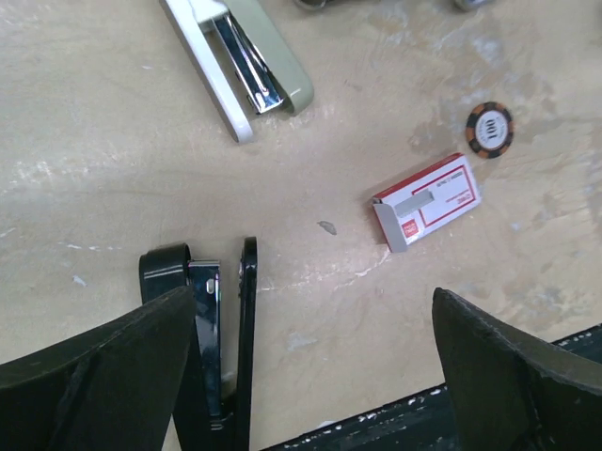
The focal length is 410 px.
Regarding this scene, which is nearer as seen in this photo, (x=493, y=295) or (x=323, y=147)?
(x=323, y=147)

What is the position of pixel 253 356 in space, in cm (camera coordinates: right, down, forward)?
(-2.8, 7.9, 24.4)

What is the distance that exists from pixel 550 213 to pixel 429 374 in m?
0.159

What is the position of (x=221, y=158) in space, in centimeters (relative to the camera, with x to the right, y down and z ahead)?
(-4.6, -3.9, 24.3)

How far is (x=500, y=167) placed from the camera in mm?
287

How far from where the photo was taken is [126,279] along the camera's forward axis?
0.241 metres

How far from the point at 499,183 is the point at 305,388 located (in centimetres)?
20.4

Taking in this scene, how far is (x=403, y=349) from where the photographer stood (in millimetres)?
290

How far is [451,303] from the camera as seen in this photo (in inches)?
4.78

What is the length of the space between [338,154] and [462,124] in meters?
0.094

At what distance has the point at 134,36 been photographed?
224 millimetres

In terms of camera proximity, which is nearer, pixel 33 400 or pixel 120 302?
pixel 33 400

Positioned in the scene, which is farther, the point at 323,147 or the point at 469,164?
the point at 469,164

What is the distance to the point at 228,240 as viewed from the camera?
251mm

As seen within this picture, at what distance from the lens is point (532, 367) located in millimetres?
73

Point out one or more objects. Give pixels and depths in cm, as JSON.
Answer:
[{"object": "sage-green stapler", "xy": [241, 66], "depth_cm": 21.6}]

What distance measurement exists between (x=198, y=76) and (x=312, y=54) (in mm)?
69

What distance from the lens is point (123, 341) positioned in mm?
99
